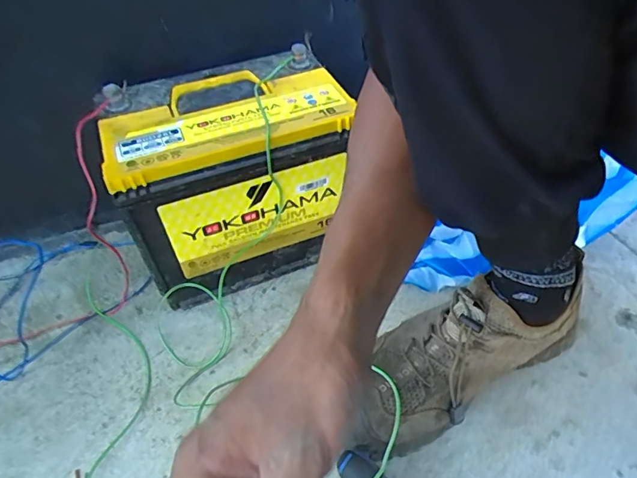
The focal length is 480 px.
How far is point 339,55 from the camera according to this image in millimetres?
604

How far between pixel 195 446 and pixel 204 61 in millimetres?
420

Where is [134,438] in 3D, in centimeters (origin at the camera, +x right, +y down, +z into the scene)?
(-17.8, 19.3, 47.1)

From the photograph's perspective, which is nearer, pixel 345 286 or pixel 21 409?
pixel 345 286

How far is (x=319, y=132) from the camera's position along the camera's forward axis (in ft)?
1.568

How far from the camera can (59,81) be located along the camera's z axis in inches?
18.40

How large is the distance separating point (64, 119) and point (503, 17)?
0.501 metres

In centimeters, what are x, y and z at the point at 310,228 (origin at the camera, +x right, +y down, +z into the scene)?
(-0.9, -1.3, 56.7)

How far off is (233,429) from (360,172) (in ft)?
0.596

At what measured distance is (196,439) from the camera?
225 millimetres

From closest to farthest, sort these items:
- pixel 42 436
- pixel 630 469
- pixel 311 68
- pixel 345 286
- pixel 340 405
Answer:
pixel 340 405
pixel 345 286
pixel 630 469
pixel 42 436
pixel 311 68

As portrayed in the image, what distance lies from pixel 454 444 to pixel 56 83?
506 mm

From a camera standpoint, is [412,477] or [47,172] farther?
[47,172]

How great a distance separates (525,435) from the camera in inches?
17.35

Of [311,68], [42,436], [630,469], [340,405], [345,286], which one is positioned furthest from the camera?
[311,68]

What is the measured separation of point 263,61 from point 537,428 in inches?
19.60

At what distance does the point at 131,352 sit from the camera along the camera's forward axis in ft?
1.806

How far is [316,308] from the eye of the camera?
26.1 cm

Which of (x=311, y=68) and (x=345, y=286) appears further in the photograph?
(x=311, y=68)

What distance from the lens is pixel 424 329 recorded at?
46.2cm

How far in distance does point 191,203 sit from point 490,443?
1.198 ft

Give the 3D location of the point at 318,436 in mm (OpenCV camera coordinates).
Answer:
(0, 89, 214)

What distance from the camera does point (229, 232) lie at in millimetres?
523
